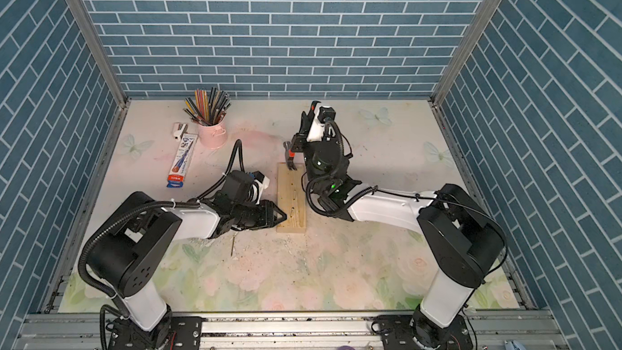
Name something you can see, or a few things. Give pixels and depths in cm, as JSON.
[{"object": "pink metal pencil bucket", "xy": [212, 137], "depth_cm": 103.2}, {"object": "bundle of coloured pencils", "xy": [204, 108], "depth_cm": 104.4}, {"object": "white blue pencil box", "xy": [177, 174], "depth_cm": 100.9}]
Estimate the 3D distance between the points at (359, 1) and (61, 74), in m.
0.87
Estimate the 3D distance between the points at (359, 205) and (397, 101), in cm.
73.8
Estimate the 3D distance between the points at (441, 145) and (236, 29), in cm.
78.0
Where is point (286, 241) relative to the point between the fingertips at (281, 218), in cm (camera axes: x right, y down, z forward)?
1.3, 6.0, -1.2
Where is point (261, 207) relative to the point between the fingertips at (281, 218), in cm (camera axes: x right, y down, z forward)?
-5.5, -4.8, -7.3
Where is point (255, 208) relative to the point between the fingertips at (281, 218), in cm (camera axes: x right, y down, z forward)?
-7.0, -4.7, -8.0
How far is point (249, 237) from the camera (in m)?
0.91
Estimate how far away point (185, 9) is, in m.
0.99
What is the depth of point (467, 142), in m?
1.11
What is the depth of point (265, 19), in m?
1.02
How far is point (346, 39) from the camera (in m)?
1.07
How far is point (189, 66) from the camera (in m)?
1.16
